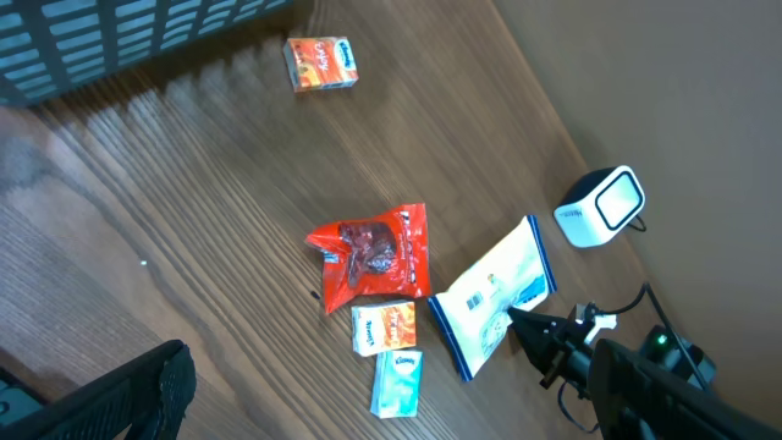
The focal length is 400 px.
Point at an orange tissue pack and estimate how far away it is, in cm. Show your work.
Pixel: (319, 56)
Endpoints: (287, 65), (353, 59)
Size in the image = √((353 − 287)² + (65 − 59)²) = 66 px
Real size ≈ 7.5 cm
Distance from the camera = focal length × real size / size in the image = 400 × 7.5 / 66 = 45.5 cm
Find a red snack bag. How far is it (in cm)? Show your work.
Pixel: (375, 248)
Endpoints: (365, 220), (377, 293)
Size in the image = √((377 − 365)² + (293 − 220)²) = 74 px
Real size ≈ 8.3 cm
Distance from the camera = focal length × real size / size in the image = 400 × 8.3 / 74 = 44.9 cm
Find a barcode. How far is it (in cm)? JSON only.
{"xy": [477, 298], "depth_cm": 53.3}
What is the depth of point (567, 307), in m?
0.653
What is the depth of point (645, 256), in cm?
78.1
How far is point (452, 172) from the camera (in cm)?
55.4
